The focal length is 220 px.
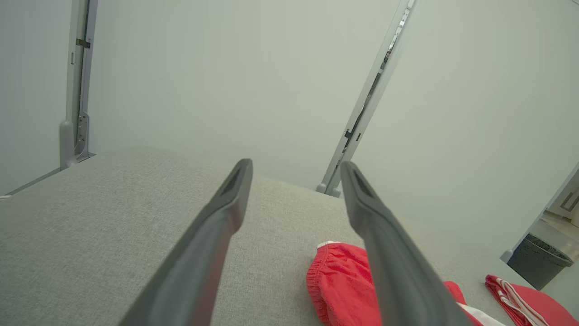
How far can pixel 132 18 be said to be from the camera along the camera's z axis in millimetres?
722

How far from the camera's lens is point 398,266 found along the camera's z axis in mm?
61

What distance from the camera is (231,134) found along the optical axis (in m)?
0.87

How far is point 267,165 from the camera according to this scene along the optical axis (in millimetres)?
925

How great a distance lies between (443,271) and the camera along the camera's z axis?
41.6 centimetres

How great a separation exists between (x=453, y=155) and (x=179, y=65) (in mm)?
1144

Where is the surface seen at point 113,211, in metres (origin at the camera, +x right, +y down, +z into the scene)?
(-0.241, 0.075, 0.295)

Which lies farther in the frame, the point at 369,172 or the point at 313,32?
the point at 369,172

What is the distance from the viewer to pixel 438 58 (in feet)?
2.63

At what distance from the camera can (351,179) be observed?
0.09m

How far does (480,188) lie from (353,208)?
48.35 inches

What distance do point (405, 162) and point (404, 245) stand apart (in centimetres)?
98.1

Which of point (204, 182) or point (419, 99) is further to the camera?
point (419, 99)

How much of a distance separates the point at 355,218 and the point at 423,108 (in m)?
0.95

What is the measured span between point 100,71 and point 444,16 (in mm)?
1250

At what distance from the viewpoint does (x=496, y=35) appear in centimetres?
77.4

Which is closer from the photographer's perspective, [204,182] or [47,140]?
[204,182]

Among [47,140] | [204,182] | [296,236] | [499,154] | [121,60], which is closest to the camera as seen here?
[296,236]

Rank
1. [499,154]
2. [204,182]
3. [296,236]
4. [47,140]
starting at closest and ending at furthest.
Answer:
[296,236] → [204,182] → [47,140] → [499,154]

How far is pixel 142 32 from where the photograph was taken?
73.9 centimetres

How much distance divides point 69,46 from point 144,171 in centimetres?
56.0

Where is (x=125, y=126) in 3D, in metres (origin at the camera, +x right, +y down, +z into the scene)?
(-0.638, -0.116, 0.841)

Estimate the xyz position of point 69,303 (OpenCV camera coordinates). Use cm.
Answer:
(-20.2, 13.5, 18.8)
